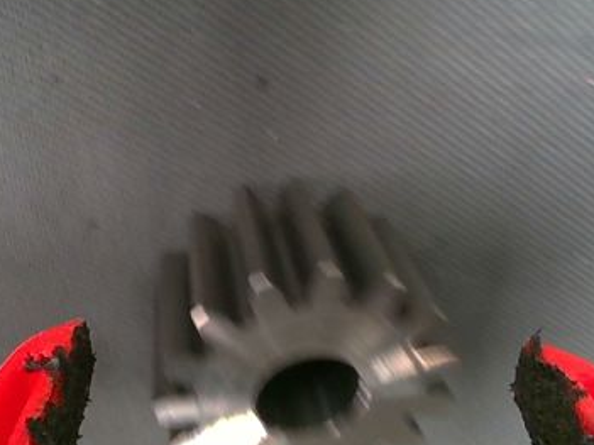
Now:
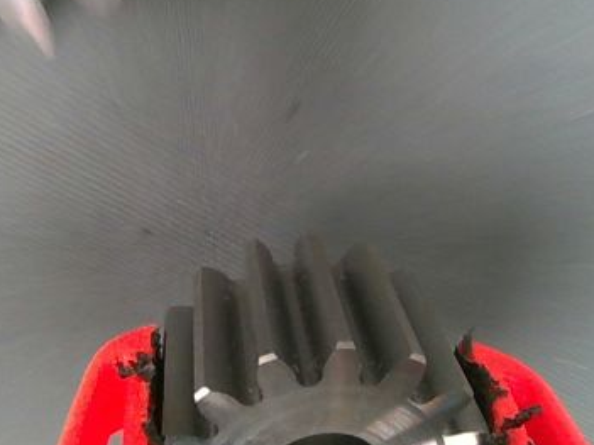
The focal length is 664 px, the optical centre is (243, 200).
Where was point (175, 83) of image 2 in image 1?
[124, 51]
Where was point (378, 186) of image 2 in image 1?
[357, 176]
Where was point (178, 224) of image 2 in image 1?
[128, 218]
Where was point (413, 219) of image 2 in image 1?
[396, 214]
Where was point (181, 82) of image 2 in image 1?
[132, 50]
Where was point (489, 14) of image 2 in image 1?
out of view
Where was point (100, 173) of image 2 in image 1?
[36, 157]
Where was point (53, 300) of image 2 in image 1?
out of view
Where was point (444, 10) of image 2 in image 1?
out of view
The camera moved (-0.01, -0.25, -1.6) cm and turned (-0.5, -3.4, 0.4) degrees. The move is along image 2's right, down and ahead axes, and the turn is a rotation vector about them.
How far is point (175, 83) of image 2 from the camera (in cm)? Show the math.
In image 1: (124, 51)
Lens distortion: small
With the camera's turn undone = (124, 51) rotated by (0.5, 3.4, -0.4) degrees = (163, 47)
Disparity in y = 47 − 83 = -36 px
Pixels from centre = 47 − 200 = -153 px
Depth = (focal length × move down − pixels from centre × move ahead) / disparity = (664 × (-0.25) − (-153) × (-1.6)) / (-36) = (-166 − 244.8) / (-36) = -410.8 / (-36) = 11.4 cm
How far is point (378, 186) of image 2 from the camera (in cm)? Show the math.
In image 1: (357, 176)
Lens distortion: small
With the camera's turn undone = (357, 176) rotated by (0.5, 3.4, -0.4) degrees = (398, 169)
Disparity in x = 398 − 378 = 20 px
Pixels from centre = 398 − 243 = 155 px
Depth = (focal length × move right − pixels from centre × move ahead) / disparity = (664 × (-0.01) − 155 × (-1.6)) / 20 = (-6.64 − (-248)) / 20 = 241.36 / 20 = 12.1 cm
